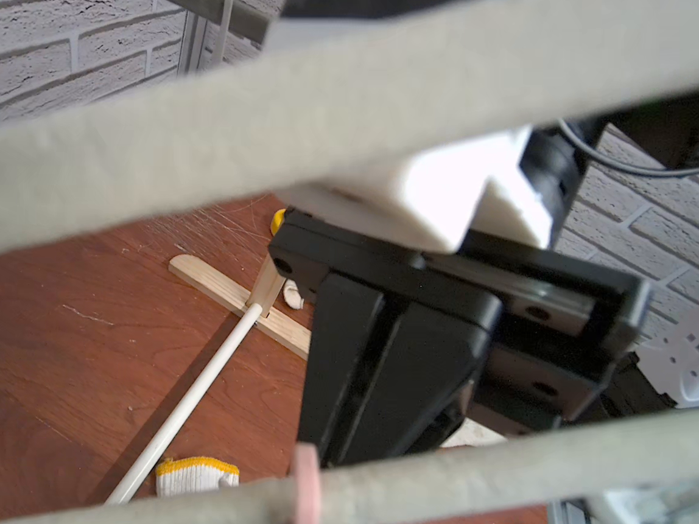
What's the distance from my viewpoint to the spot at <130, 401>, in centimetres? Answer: 32.8 cm
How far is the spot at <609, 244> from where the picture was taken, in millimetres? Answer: 792 mm
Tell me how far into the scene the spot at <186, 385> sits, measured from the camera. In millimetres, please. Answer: 365 mm
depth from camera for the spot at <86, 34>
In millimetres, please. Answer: 486 mm
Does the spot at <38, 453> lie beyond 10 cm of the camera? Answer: Yes
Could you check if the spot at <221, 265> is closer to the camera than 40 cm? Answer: No
